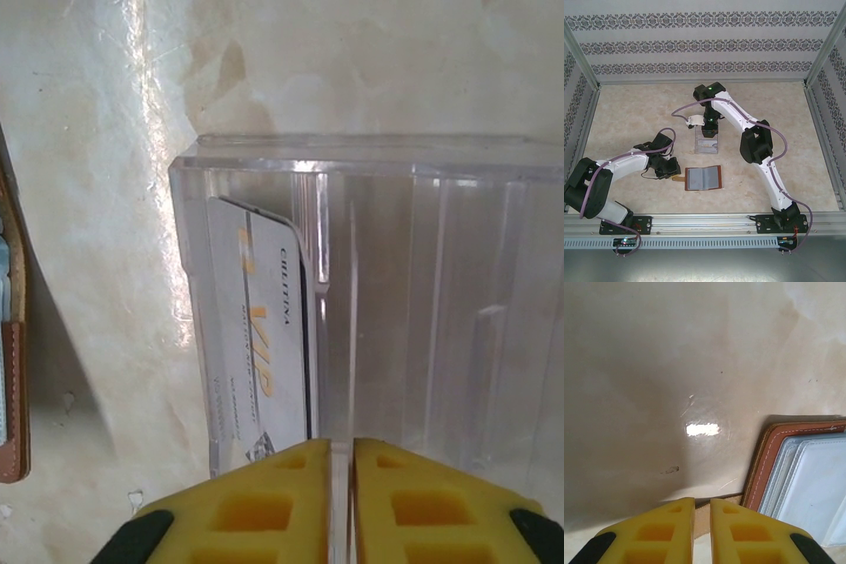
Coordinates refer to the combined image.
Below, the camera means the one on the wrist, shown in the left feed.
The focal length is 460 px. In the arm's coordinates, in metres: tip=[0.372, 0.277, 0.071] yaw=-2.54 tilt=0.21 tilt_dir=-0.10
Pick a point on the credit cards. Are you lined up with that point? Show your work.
Credit cards: at (253, 342)
Spot straight below the gripper: (370, 339)
Error right in the image: about -0.029 m
Error up in the image: about 0.010 m
Image right, in the arm's axes = (cos(yaw), sin(yaw)) = (cos(-2.54), sin(-2.54)) = (-0.824, -0.566)
Image up, in the arm's axes = (-sin(yaw), cos(yaw)) = (0.566, -0.824)
Move = error right * image right + error up * image up = -0.029 * (-0.824, -0.566) + 0.010 * (0.566, -0.824) = (0.030, 0.008) m
New position = tip + move = (0.372, 0.277) + (0.030, 0.008) = (0.402, 0.285) m
Length of the move = sqrt(0.030^2 + 0.008^2) = 0.031 m
Lined up (within 0.02 m)? 0.031 >= 0.02, so no
